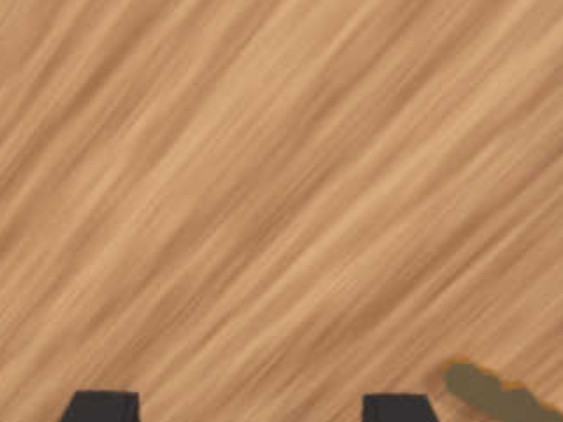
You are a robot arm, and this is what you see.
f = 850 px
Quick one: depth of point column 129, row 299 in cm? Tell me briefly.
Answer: 14.5 cm, roughly.
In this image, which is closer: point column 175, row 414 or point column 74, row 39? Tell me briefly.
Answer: Closer: point column 74, row 39
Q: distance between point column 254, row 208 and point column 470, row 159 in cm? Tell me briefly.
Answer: roughly 3.6 cm
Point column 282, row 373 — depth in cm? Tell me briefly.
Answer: Depth: 15.1 cm.
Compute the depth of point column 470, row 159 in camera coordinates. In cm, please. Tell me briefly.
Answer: 13.6 cm.
